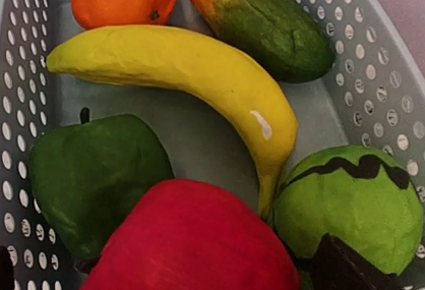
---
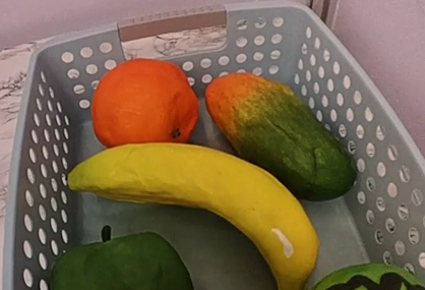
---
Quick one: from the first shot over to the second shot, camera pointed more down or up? up
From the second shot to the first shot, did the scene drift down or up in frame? up
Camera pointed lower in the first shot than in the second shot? yes
